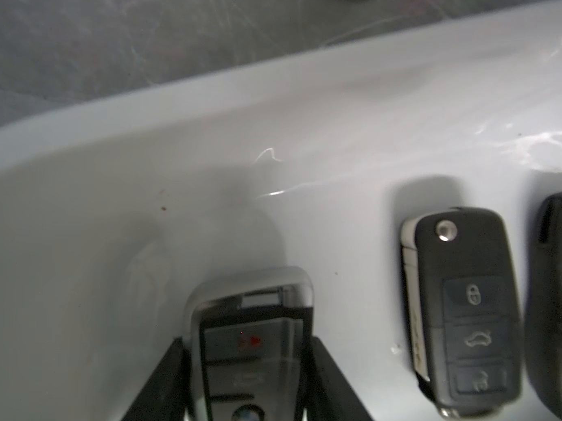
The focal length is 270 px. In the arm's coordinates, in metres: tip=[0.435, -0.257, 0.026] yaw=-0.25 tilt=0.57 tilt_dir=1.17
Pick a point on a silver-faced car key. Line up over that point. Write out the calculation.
Silver-faced car key: at (248, 313)
Going straight down, the gripper lands at: (251, 350)
Gap right in the image ≈ -0.003 m
Gap up in the image ≈ 0.018 m
Image right, in the arm's axes = (cos(yaw), sin(yaw)) = (cos(-0.25), sin(-0.25)) = (0.969, -0.247)
Image up, in the arm's axes = (-sin(yaw), cos(yaw)) = (0.247, 0.969)
Move = gap right · image right + gap up · image up = -0.003 · (0.969, -0.247) + 0.018 · (0.247, 0.969) = (0.002, 0.018) m
Goal = tip + move = (0.435, -0.257) + (0.002, 0.018) = (0.437, -0.239) m
Distance to move = √(0.002² + 0.018²) = 0.018 m
Lined up before the move (within 0.02 m)? 0.018 < 0.02, so yes
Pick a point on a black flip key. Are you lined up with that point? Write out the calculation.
Black flip key: at (462, 300)
Going straight down, the gripper lands at: (251, 350)
Gap right in the image ≈ 0.070 m
Gap up in the image ≈ 0.017 m
Image right, in the arm's axes = (cos(yaw), sin(yaw)) = (cos(-0.25), sin(-0.25)) = (0.969, -0.247)
Image up, in the arm's axes = (-sin(yaw), cos(yaw)) = (0.247, 0.969)
Move = gap right · image right + gap up · image up = 0.070 · (0.969, -0.247) + 0.017 · (0.247, 0.969) = (0.072, -0.001) m
Goal = tip + move = (0.435, -0.257) + (0.072, -0.001) = (0.507, -0.258) m
Distance to move = √(0.072² + (-0.001)²) = 0.072 m
Lined up (within 0.02 m)? 0.072 ≥ 0.02, so no
